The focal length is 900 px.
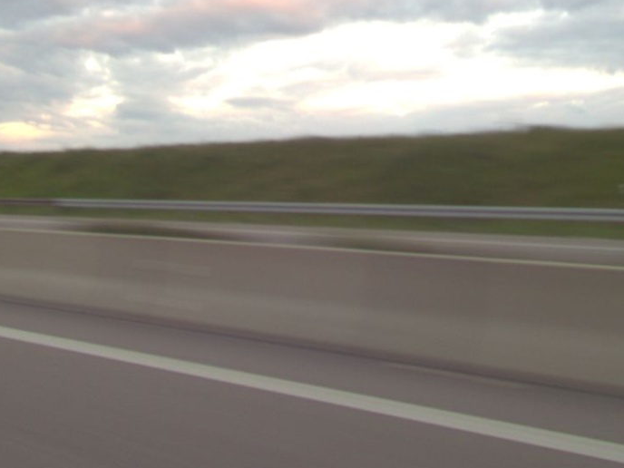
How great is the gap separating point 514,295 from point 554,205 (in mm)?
24102

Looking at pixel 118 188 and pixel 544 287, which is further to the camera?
pixel 118 188

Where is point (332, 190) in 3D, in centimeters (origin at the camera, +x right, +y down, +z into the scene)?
(81, -174, 3636)

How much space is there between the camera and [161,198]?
41.8 metres

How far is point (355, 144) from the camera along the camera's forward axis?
39566 millimetres

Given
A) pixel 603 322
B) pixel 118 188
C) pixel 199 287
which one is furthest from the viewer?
pixel 118 188

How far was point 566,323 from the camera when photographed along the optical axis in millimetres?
6433

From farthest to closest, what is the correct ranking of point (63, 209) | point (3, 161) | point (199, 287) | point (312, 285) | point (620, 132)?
point (3, 161)
point (63, 209)
point (620, 132)
point (199, 287)
point (312, 285)

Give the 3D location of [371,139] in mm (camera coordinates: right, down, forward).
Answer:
(2554, -4006, 39076)

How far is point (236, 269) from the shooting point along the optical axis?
8391 mm

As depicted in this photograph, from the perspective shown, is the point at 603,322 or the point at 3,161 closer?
the point at 603,322

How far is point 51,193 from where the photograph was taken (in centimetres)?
4714

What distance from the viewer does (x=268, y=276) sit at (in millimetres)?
8186

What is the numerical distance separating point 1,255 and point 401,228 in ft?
70.8

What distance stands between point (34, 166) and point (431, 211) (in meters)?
29.1

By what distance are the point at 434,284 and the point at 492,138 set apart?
1224 inches

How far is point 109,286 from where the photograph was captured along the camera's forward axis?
9.53m

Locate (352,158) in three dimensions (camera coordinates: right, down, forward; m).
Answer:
(1.68, -3.13, 37.97)

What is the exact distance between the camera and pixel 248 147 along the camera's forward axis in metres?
43.0

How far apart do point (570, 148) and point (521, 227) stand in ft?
15.7

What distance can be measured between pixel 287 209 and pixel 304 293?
924 inches

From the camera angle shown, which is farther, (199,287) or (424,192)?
(424,192)

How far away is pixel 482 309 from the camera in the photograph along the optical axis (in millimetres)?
6817
